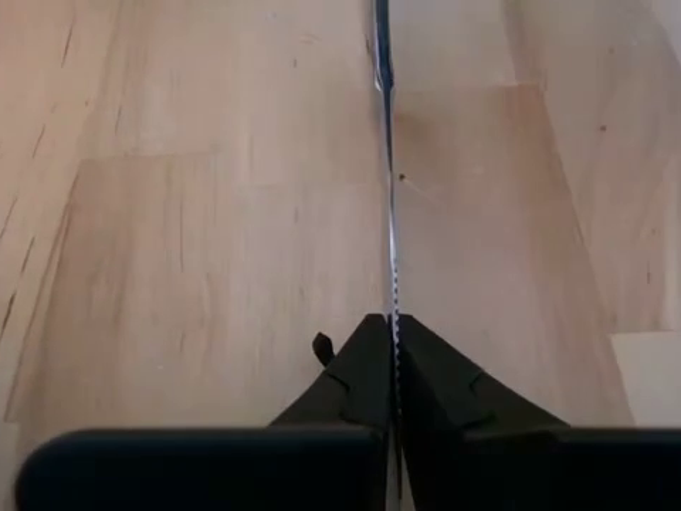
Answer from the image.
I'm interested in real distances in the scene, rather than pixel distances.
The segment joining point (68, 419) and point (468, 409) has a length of 8.8cm.
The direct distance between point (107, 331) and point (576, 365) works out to 10.9cm.
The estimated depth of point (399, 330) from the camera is 9.4cm.
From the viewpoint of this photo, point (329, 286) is 11.1cm away.
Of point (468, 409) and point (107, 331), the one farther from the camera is point (107, 331).
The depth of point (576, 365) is 10.2cm.
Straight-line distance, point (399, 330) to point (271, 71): 8.7cm.
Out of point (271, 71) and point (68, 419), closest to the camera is point (68, 419).
